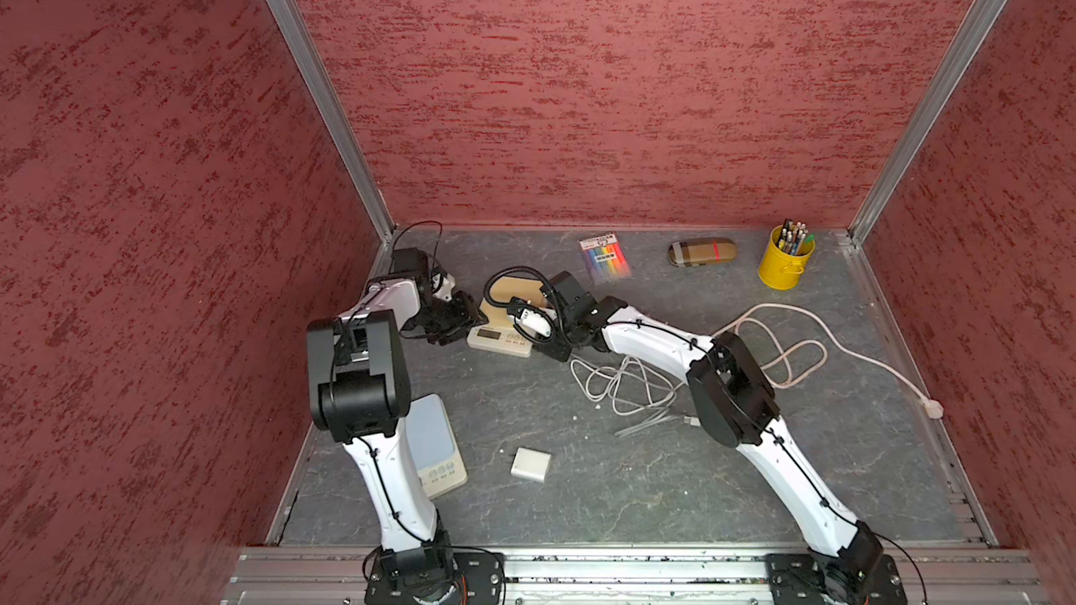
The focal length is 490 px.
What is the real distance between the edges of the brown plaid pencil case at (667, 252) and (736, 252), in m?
0.165
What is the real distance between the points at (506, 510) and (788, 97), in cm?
93.2
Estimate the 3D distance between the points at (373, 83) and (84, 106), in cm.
49.2
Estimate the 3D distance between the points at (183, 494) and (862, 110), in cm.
131.5
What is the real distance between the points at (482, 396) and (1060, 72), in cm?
107.2
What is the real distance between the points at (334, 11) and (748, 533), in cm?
113.3
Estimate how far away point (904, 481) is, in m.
0.859
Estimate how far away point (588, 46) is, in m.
0.898
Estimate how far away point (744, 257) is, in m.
1.176
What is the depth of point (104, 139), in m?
0.555
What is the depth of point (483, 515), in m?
0.815
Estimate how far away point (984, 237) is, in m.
0.869
